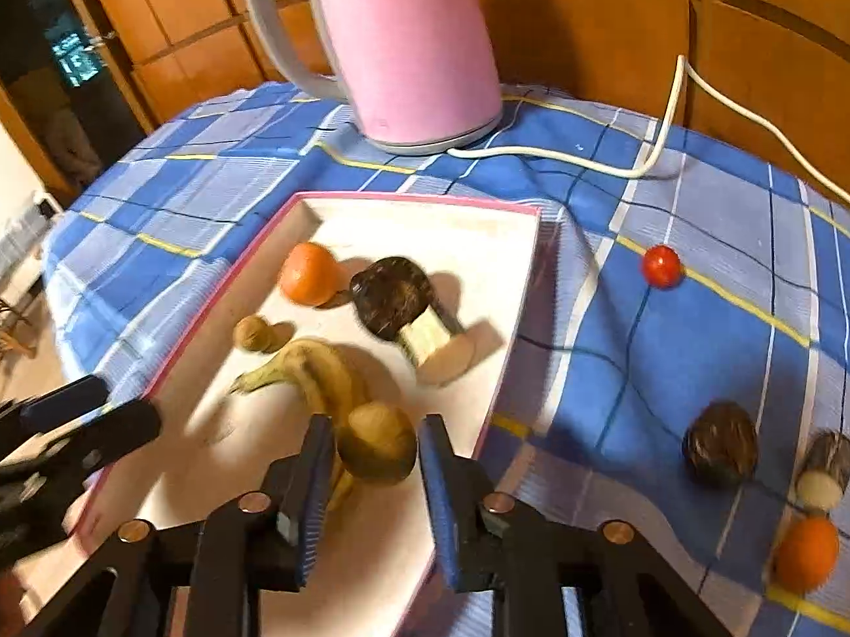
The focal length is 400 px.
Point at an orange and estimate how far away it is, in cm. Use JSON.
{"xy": [310, 276], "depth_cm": 23.5}
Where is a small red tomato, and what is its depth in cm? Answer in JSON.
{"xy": [663, 270], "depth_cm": 18.9}
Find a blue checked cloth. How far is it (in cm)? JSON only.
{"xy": [600, 433], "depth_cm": 14.5}
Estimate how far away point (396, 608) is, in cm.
13.9
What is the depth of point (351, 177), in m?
0.350
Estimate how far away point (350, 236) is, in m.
0.295
